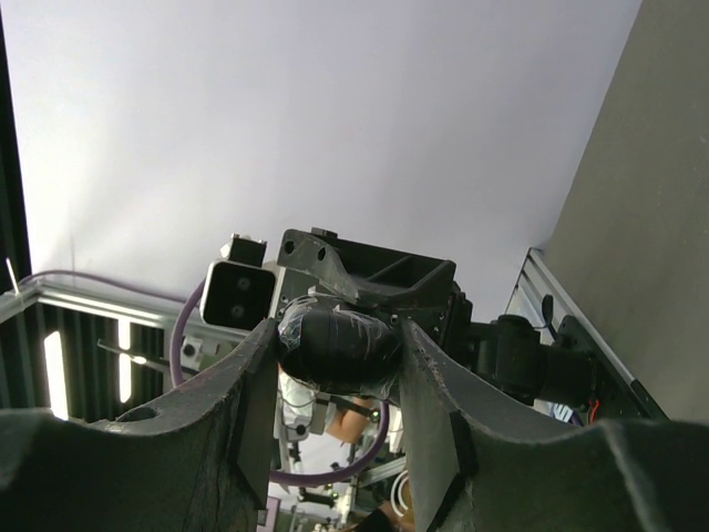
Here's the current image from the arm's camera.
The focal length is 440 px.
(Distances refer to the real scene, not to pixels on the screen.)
[request] how far apart the spot at <160, 176> and the spot at <334, 84>
[reply] 0.334 meters
[request] What's the spatial distance between the spot at <400, 84> and the spot at <311, 203>?
[reply] 0.235 meters
[request] Which is the more distant of the spot at <607, 229> and the spot at <400, 84>?
[reply] the spot at <400, 84>
[request] please estimate depth for the spot at <160, 176>
[reply] 0.737 meters
[request] camera to the spot at <216, 49> distance pls
[reply] 0.652 meters
[request] quick check: the spot at <334, 84> or the spot at <670, 116> closer to cam?
[reply] the spot at <670, 116>
